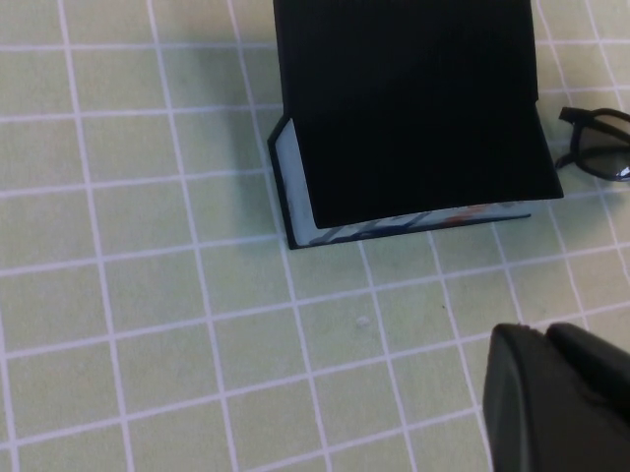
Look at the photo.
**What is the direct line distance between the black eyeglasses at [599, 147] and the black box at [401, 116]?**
The black box at [401, 116] lies at a distance from the black eyeglasses at [599, 147] of about 16.7 cm.

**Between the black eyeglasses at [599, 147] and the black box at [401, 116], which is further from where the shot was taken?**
Of the two, the black box at [401, 116] and the black eyeglasses at [599, 147], the farther is the black eyeglasses.

